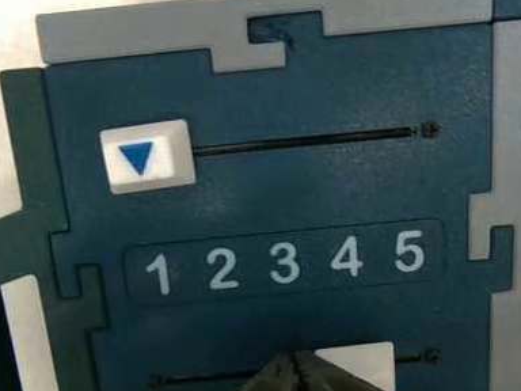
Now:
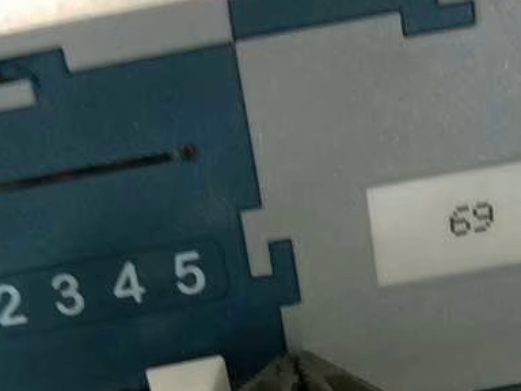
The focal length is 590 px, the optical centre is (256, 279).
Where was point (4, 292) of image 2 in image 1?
[220, 255]
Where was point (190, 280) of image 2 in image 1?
[409, 258]
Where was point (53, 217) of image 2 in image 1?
[283, 183]
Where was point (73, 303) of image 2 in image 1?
[288, 271]
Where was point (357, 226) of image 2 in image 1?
out of view
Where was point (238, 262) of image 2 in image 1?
[458, 244]
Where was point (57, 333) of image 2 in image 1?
[264, 300]
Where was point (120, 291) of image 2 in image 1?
[337, 263]
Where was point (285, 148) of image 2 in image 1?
out of view
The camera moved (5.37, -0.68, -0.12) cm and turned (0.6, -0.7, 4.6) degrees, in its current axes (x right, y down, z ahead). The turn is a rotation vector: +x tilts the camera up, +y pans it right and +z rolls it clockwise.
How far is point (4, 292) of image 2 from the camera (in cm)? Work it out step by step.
Match in image 1: (220, 255)
Lens distortion: small
Corrected for the turn = (220, 255) rotated by (-0.6, 0.7, -4.6) degrees = (226, 264)
Shift in x = 226 - 4 = 222 px
Pixels from centre = 226 - 256 = -30 px
Depth = (focal length * move right - pixels from centre * move ahead) / shift = (590 * 5.37 - (-30) * (-0.12)) / 222 = (3168.3 - 3.6) / 222 = 3164.7 / 222 = 14.3 cm
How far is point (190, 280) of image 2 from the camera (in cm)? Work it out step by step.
Match in image 1: (409, 258)
Lens distortion: small
Corrected for the turn = (409, 258) rotated by (-0.6, 0.7, -4.6) degrees = (415, 252)
Shift in x = 415 - 190 = 225 px
Pixels from centre = 415 - 256 = 159 px
Depth = (focal length * move right - pixels from centre * move ahead) / shift = (590 * 5.37 - 159 * (-0.12)) / 225 = (3168.3 - (-19.08)) / 225 = 3187.38 / 225 = 14.2 cm
